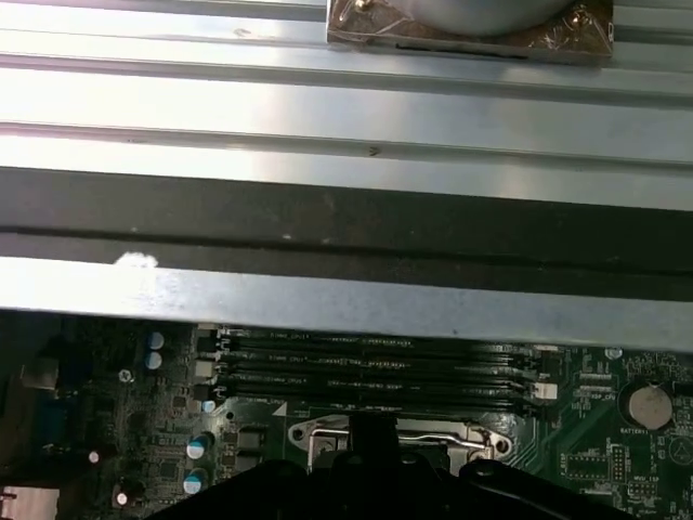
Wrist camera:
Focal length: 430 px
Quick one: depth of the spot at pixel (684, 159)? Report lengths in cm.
I'd say 23.6 centimetres.
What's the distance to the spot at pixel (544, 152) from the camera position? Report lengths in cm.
23.9 centimetres.
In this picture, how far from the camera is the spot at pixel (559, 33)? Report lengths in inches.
9.2 inches from the camera.
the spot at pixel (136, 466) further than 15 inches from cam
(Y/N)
N.
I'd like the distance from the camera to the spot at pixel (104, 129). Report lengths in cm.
23.6 centimetres.
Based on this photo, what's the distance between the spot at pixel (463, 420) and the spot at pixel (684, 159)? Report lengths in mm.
Looks like 191 millimetres.
